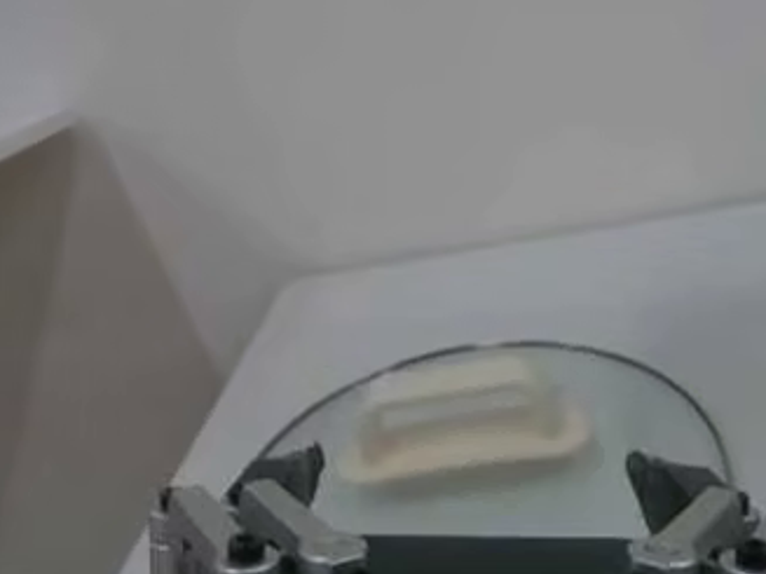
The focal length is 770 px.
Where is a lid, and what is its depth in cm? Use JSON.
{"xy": [479, 441], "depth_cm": 41.6}
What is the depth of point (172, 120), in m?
0.73
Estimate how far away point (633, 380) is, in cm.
49.2
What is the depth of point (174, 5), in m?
0.69
